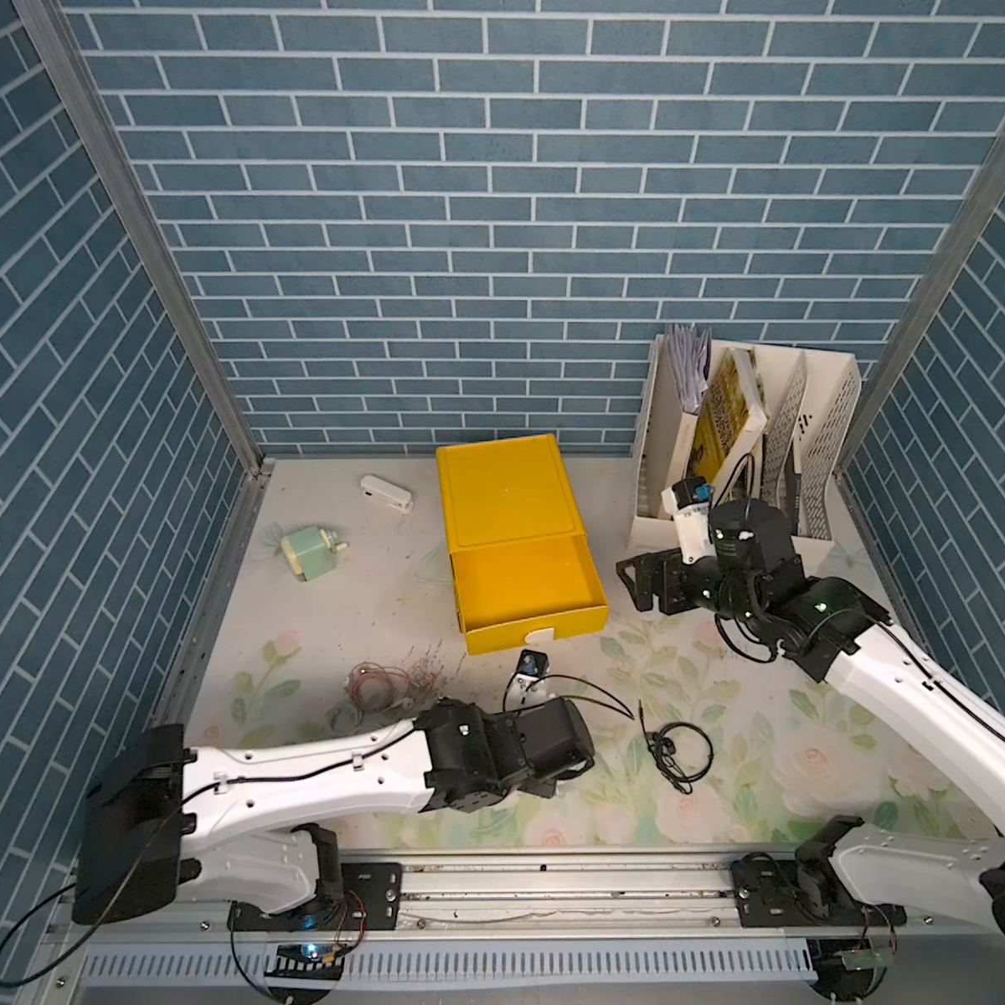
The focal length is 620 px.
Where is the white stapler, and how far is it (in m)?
(373, 487), 1.151 m
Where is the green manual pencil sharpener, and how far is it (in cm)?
(311, 550), 99.7 cm
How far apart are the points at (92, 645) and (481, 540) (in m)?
0.524
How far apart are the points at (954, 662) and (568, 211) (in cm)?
90.5
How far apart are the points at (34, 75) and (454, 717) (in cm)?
87.2
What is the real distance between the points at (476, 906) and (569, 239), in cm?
91.7
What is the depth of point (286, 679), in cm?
93.9
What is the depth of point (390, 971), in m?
0.706
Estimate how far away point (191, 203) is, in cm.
88.9
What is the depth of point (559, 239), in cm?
92.8
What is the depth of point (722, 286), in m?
0.989
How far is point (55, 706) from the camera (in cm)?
74.1
